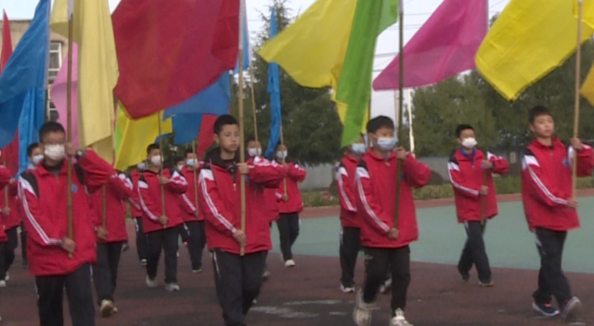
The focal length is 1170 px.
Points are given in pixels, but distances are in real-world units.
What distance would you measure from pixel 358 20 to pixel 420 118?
4740cm

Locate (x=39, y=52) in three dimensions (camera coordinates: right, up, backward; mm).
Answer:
(-2495, 1068, -11284)

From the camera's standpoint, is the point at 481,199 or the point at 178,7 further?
the point at 481,199

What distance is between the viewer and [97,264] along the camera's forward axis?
1235 cm

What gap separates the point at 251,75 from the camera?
51.0 feet

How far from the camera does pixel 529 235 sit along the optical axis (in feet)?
66.6

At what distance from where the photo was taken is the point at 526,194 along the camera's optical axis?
404 inches

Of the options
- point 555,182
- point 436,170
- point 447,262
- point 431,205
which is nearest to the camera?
point 555,182

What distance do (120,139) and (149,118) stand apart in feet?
5.56

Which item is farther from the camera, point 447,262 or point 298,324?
point 447,262

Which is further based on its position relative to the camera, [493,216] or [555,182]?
[493,216]

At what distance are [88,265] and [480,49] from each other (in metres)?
4.06

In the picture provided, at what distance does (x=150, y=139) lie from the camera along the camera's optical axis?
12.2 meters

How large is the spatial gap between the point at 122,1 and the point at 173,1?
1.53 ft

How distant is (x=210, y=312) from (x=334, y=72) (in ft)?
9.37

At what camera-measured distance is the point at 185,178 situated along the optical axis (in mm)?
14922

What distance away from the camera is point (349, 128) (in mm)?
9186

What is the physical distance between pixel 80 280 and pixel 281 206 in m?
8.28

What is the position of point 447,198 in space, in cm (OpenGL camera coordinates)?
(537, -127, -4184)

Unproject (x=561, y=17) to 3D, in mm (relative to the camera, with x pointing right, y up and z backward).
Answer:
(2296, 1265, -10114)

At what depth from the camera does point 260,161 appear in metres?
10.6

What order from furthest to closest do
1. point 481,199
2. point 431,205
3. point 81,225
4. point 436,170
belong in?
point 436,170 → point 431,205 → point 481,199 → point 81,225

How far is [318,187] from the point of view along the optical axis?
205ft
